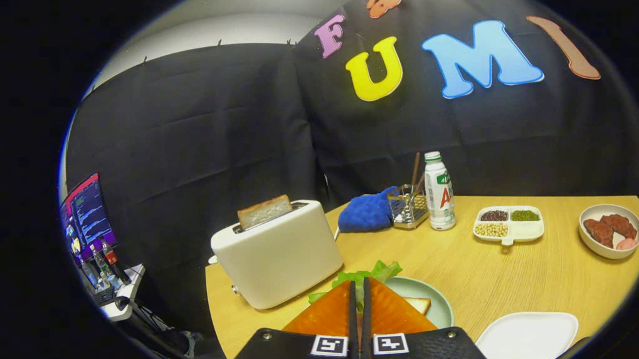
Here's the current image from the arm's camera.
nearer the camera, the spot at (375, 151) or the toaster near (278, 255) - The toaster near (278, 255).
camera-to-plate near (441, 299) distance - 18.1 cm.
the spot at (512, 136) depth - 37.1 cm.
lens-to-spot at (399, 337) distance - 5.3 cm.
